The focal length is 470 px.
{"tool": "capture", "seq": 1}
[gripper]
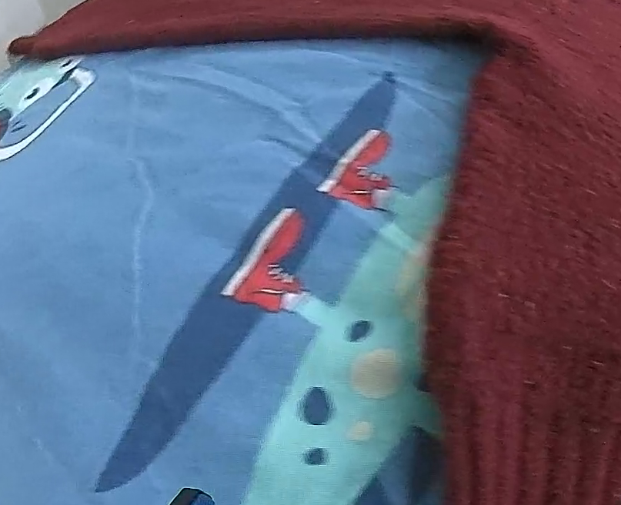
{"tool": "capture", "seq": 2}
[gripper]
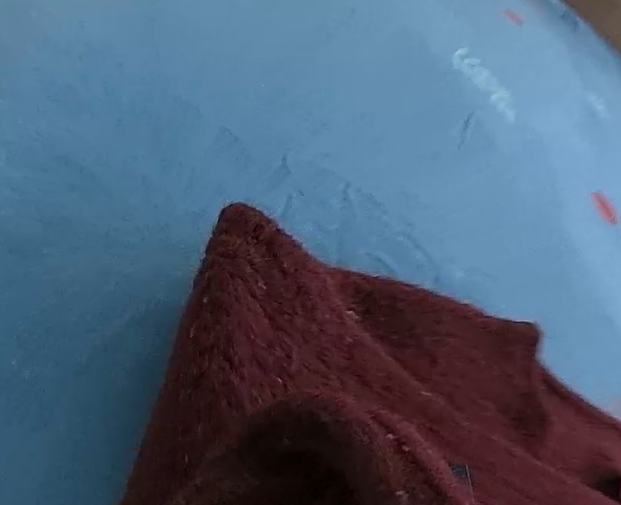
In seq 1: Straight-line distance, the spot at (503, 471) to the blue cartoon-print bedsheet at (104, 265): 19cm.
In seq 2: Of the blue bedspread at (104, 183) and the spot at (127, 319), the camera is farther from the blue bedspread at (104, 183).
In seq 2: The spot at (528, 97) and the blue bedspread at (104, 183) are 49cm apart.
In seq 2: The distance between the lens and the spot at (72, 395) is 17cm.
